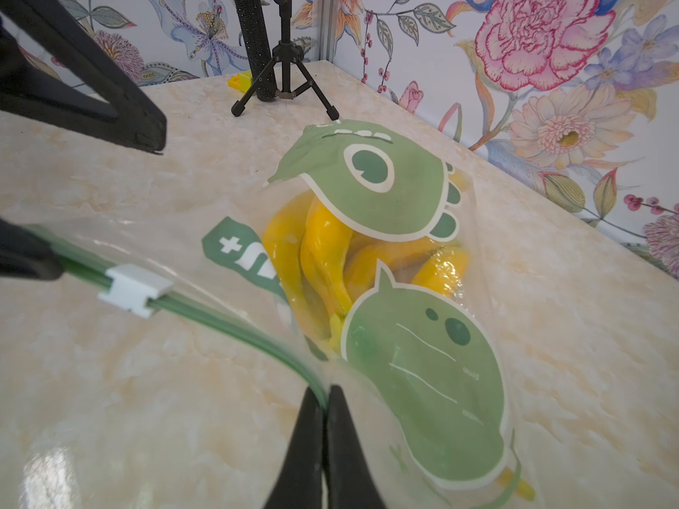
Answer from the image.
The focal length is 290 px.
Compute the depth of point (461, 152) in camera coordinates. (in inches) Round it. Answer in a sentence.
The estimated depth of point (461, 152) from the camera is 19 inches.
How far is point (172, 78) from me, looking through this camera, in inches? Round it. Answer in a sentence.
In camera coordinates, point (172, 78) has a depth of 22 inches.
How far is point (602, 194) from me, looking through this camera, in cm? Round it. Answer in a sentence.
Measured from the camera, point (602, 194) is 40 centimeters away.
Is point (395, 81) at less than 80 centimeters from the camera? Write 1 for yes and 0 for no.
1
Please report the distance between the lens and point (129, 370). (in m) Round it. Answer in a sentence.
The z-distance from the camera to point (129, 370) is 0.21 meters.
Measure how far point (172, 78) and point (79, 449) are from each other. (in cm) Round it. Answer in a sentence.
distance from point (172, 78) to point (79, 449) is roughly 62 centimeters
